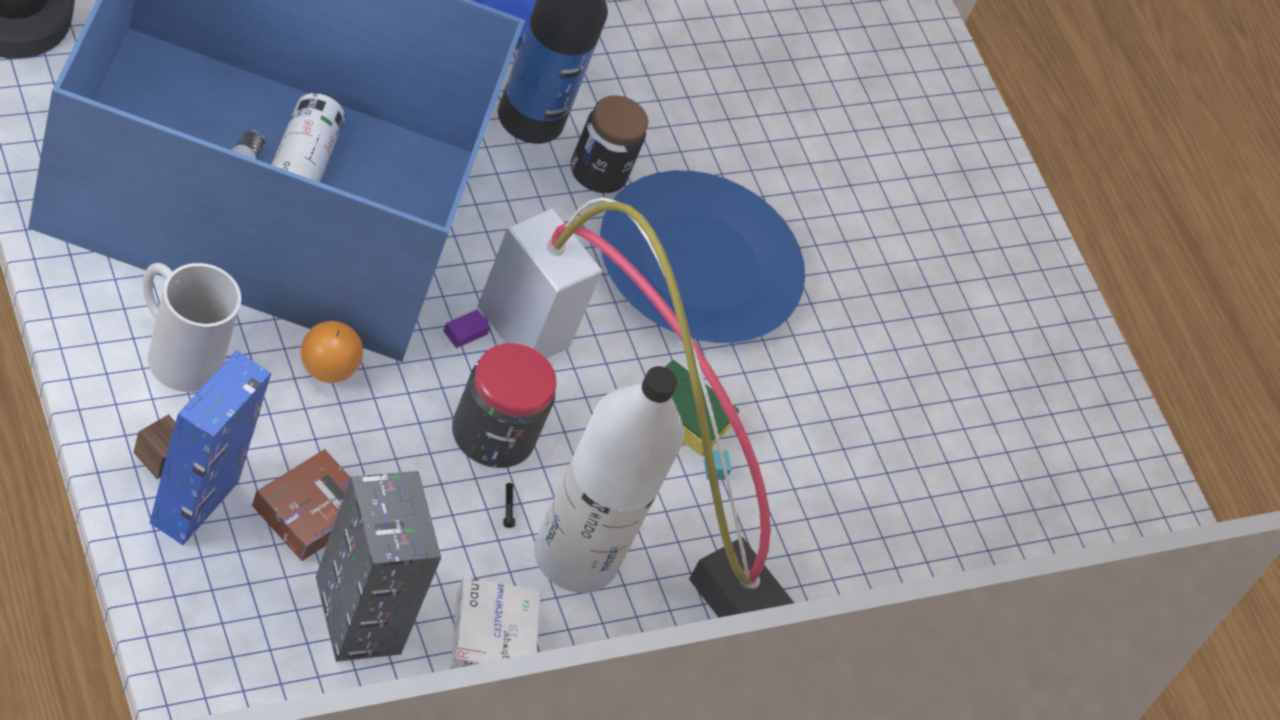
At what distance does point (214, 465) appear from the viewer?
2.754 meters

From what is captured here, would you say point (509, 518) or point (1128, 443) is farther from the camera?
point (1128, 443)

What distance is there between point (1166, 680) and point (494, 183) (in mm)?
937

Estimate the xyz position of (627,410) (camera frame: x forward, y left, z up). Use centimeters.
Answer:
(272.7, 1.1, -4.6)

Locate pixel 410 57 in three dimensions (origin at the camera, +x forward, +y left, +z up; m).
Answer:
(3.113, 0.241, 0.317)

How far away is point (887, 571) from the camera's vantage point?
119.68 inches

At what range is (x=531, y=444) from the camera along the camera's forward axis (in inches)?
116.79

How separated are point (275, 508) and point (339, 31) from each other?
0.550m

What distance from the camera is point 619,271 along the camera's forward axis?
3154 millimetres

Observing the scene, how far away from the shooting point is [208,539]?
2.846 m

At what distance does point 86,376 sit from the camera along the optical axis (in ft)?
9.562

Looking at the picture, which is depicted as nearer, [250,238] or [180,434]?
[180,434]

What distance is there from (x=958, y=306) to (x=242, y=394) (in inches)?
35.74

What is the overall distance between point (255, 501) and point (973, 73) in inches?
42.85

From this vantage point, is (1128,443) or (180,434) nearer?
(180,434)

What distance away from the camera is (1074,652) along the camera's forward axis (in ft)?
10.356

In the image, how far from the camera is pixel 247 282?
9.787 feet

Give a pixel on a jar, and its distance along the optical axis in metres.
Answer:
(609, 144), 3.159 metres
